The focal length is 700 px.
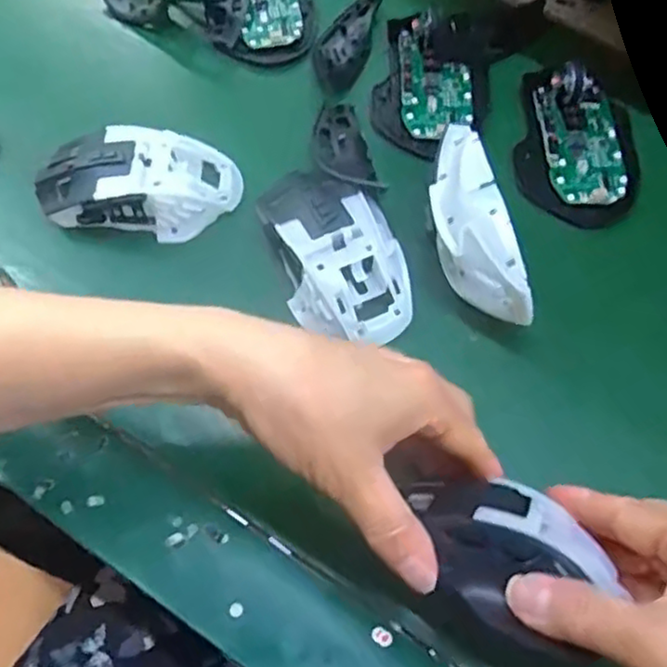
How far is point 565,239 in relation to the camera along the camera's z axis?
399mm

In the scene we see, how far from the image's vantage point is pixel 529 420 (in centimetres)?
35.5

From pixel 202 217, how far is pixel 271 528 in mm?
181

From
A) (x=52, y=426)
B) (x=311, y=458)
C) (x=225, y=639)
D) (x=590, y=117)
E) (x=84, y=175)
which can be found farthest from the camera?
(x=590, y=117)

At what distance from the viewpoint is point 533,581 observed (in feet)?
0.845

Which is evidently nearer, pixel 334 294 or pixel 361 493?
pixel 361 493

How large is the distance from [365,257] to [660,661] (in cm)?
22.8

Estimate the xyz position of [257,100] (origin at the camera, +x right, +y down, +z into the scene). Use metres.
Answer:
(-0.053, -0.164, 0.489)

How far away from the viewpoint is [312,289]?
1.204 ft

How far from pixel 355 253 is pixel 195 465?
13.8 cm

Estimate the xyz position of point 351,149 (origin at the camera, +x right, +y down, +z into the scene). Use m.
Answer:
(0.011, -0.111, 0.421)

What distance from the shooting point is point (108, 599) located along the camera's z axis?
44.2 centimetres

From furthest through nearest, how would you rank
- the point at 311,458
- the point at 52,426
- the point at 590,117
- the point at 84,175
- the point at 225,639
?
the point at 590,117, the point at 84,175, the point at 52,426, the point at 225,639, the point at 311,458

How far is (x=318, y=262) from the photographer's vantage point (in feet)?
1.204

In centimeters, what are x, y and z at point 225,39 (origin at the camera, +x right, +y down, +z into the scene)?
(-7.3, -19.8, 47.0)

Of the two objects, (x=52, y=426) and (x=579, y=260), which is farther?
(x=579, y=260)

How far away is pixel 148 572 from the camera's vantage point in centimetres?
33.1

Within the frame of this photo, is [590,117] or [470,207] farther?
[590,117]

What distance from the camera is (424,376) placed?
0.274m

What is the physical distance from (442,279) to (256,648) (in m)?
0.212

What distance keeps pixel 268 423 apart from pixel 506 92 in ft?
1.017

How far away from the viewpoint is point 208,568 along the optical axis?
1.080 feet

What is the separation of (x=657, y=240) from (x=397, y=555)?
0.844 feet
